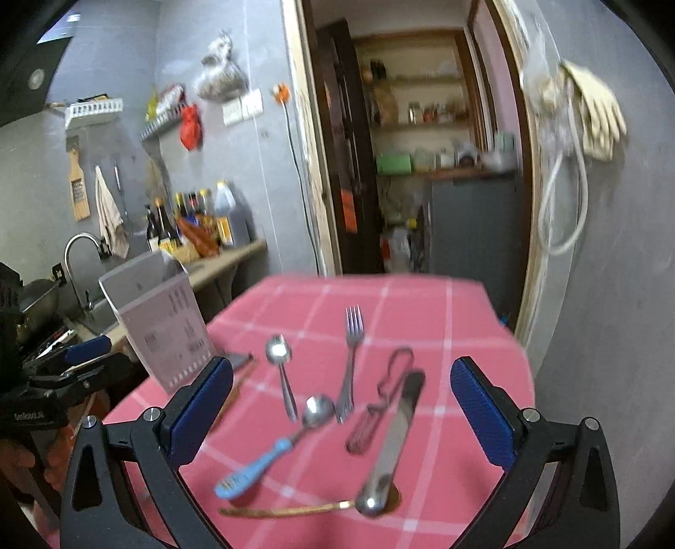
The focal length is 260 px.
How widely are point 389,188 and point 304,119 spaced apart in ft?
4.499

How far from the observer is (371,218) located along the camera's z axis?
1612 millimetres

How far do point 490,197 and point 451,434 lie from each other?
1044 mm

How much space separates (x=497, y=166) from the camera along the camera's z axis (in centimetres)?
95.2

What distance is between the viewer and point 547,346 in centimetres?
71.3

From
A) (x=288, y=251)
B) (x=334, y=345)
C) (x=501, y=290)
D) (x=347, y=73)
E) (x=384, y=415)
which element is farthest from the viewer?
(x=347, y=73)

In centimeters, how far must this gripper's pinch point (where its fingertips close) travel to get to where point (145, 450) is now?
10.1

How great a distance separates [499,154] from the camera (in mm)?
933

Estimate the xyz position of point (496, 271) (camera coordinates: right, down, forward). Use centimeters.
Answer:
(73.4, -6.4, 105.2)

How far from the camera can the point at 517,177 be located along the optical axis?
0.858m

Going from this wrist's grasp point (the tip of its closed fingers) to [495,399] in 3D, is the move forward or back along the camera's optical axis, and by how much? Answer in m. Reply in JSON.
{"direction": "back", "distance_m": 0.062}

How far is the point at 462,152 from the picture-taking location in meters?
1.529

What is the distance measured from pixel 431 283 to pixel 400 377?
0.200 meters

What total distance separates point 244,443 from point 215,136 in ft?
3.255

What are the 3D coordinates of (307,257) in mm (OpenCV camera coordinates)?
(-110, -96, 898)

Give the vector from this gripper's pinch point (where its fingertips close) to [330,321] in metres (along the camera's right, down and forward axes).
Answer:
(-0.014, 0.018, 0.255)

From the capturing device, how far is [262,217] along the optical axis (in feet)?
2.889

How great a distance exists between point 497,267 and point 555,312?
0.424 meters

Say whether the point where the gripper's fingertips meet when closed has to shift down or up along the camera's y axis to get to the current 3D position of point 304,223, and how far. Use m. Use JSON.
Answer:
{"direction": "up", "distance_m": 0.242}

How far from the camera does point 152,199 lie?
35.50 inches

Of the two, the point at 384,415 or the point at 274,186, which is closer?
the point at 384,415

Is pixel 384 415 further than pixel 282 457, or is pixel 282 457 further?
pixel 384 415

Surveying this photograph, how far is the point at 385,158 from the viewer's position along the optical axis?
5.557ft

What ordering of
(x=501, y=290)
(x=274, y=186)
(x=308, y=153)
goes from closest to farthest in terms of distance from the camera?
1. (x=308, y=153)
2. (x=274, y=186)
3. (x=501, y=290)

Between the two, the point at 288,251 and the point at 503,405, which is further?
the point at 288,251

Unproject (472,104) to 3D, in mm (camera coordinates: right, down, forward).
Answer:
(958, -1292, 1339)

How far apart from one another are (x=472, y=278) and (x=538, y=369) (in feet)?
1.726
